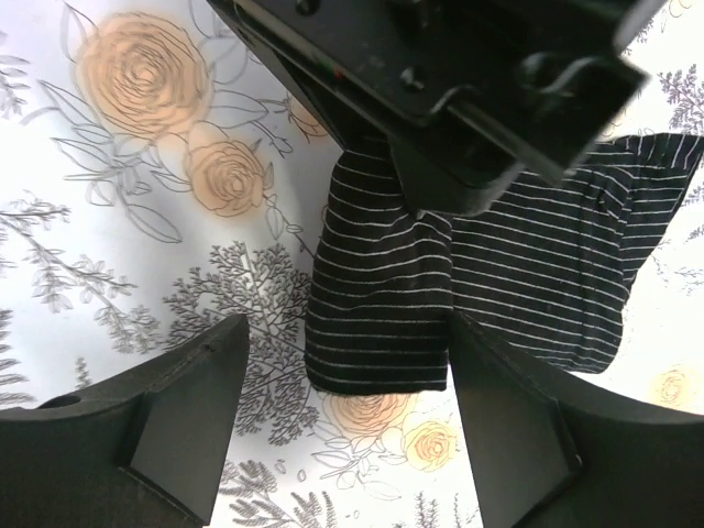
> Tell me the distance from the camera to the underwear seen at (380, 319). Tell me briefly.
It's 13.8 centimetres away.
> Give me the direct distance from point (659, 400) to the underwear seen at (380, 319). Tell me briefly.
Just about 19.1 centimetres.
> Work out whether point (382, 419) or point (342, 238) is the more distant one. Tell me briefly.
Point (382, 419).
